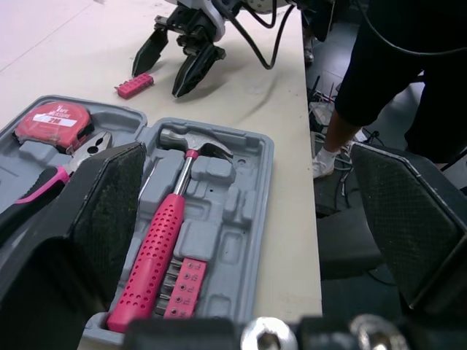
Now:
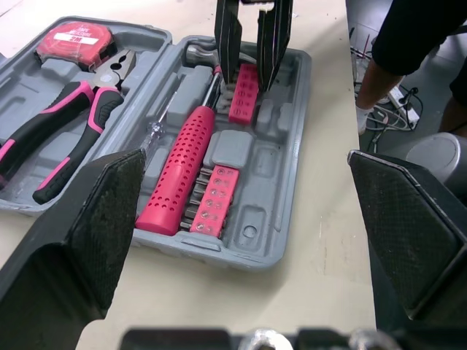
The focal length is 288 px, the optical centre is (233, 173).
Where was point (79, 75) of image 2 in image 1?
[56, 157]
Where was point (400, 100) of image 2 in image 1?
[364, 143]
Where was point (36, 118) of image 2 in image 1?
[10, 209]
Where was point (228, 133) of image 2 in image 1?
[196, 223]
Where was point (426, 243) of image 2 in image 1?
on the gripper
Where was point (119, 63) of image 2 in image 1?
[96, 147]
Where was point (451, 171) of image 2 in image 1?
hidden
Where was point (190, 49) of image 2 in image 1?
[163, 132]
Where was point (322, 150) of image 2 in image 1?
[283, 232]
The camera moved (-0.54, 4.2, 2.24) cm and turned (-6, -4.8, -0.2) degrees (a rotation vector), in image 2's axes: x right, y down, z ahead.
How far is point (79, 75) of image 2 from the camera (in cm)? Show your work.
In image 1: (56, 157)
Lens distortion: small
Corrected for the turn = (56, 157) rotated by (6, 4.8, 0.2) degrees = (86, 127)
Disparity in y = 127 - 75 = 52 px
Pixels from centre = 127 - 173 = -46 px
Depth = (focal length * move down - pixels from centre * move ahead) / disparity = (288 * 4.2 - (-46) * 2.24) / 52 = (1209.6 - (-103.04)) / 52 = 1312.64 / 52 = 25.2 cm
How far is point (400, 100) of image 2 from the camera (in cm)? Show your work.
In image 1: (364, 143)
Lens distortion: small
Corrected for the turn = (364, 143) rotated by (6, 4.8, 0.2) degrees = (397, 111)
Disparity in y = 111 - 100 = 11 px
Pixels from centre = 111 - 173 = -62 px
Depth = (focal length * move down - pixels from centre * move ahead) / disparity = (288 * 4.2 - (-62) * 2.24) / 11 = (1209.6 - (-138.88)) / 11 = 1348.48 / 11 = 122.6 cm
